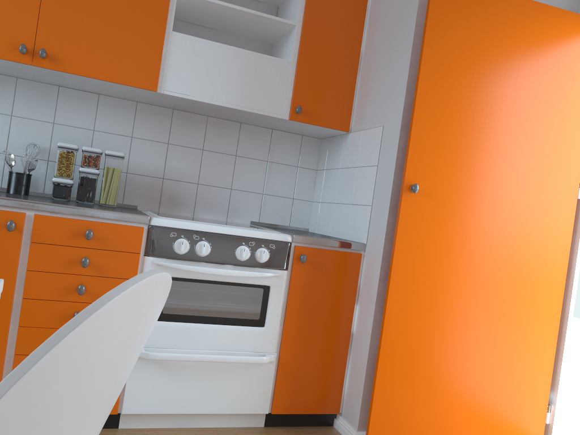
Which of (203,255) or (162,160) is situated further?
(162,160)

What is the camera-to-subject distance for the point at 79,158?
2.51 meters

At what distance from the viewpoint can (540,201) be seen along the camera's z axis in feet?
7.36

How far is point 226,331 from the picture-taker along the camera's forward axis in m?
2.11

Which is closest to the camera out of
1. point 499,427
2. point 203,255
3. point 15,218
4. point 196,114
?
point 15,218

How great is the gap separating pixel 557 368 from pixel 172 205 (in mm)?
2023

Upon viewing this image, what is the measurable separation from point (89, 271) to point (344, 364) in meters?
1.20

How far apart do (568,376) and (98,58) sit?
9.15 meters

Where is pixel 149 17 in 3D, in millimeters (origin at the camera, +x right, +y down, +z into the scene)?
(-561, -869, 2248)

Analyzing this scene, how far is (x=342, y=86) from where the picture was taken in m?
2.58

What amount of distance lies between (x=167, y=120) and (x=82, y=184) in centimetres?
58

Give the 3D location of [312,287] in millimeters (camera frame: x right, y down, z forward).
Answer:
(169, 336, 2235)

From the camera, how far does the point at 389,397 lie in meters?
2.09

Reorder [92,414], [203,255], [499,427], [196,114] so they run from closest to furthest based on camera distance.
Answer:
[92,414] → [203,255] → [499,427] → [196,114]

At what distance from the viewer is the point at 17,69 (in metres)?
2.23

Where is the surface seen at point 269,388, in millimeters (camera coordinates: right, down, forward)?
(-22, 769, 2189)

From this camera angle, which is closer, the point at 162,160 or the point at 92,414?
the point at 92,414

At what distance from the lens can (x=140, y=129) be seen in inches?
103

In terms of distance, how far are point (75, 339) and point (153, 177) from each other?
231 cm

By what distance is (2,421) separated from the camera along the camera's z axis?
0.36 meters

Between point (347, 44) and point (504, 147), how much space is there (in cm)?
94

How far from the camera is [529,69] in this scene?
220 centimetres

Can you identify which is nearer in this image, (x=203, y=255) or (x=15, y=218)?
(x=15, y=218)
